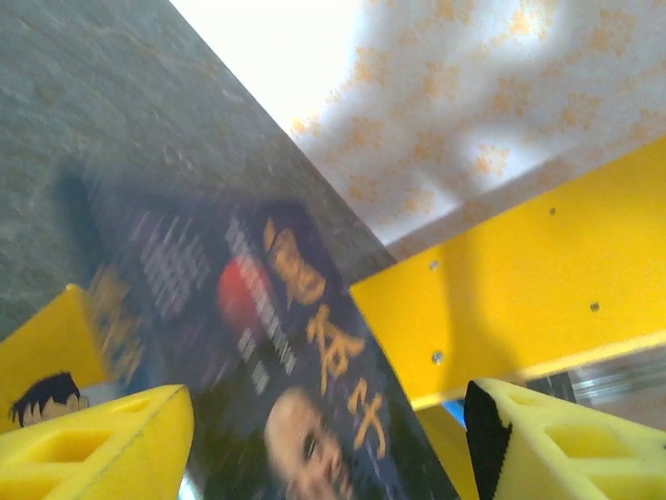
Along the viewing direction, how far away is pixel (467,267) in millimeters? Just the number.
425
Which of pixel (400,169) and pixel (651,263) is at the front, depth-wise?
pixel (651,263)
Next, the distance between pixel (651,263) and pixel (393,319). Report lengths in millimeters. Just the number.
234
Estimate the distance between the camera and pixel (189,28). Report lengths in millimeters. Just the number.
542
Which sits further from the lens, pixel (444,148) or pixel (509,374)?
pixel (444,148)
